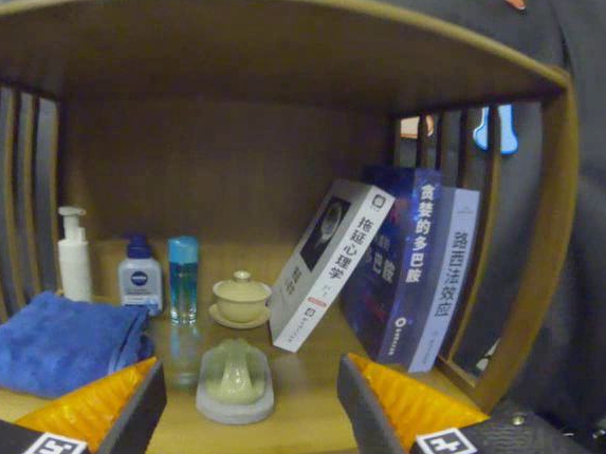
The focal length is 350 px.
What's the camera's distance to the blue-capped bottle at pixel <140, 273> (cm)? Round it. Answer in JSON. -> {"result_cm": 44}
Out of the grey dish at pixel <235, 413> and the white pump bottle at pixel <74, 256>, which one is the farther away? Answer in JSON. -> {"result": "white pump bottle"}
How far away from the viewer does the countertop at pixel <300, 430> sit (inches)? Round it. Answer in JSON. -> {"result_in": 11}
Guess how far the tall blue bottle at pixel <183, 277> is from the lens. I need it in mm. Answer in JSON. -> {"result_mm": 441}
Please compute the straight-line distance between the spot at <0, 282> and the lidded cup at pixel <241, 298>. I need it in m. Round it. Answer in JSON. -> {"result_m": 0.31}
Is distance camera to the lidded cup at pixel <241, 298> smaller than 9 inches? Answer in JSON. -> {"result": false}
